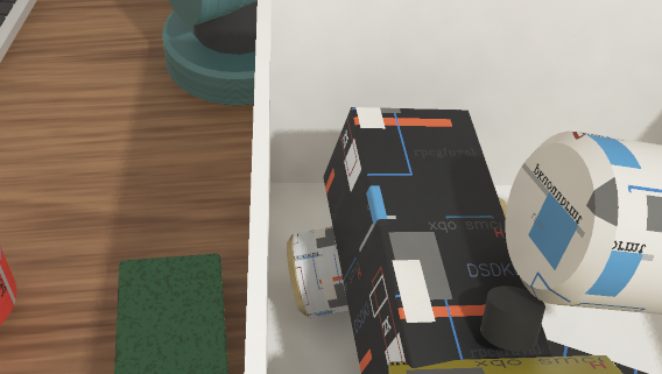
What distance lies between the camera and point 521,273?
1.168ft

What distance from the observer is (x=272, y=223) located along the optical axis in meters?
0.539

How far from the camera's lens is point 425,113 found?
1.431 ft

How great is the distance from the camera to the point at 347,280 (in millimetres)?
432

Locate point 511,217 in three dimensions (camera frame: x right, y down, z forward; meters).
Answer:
(0.085, 0.014, 0.370)

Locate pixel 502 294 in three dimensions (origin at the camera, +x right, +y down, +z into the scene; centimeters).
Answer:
(7.8, 4.9, 35.4)

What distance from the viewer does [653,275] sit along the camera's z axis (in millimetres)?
322

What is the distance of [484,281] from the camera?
38.0 centimetres

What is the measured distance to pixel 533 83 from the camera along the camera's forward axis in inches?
19.84

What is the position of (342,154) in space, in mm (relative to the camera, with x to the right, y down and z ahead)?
(6, -19, 442)

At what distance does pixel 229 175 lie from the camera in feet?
1.872

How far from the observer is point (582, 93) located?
0.513 m
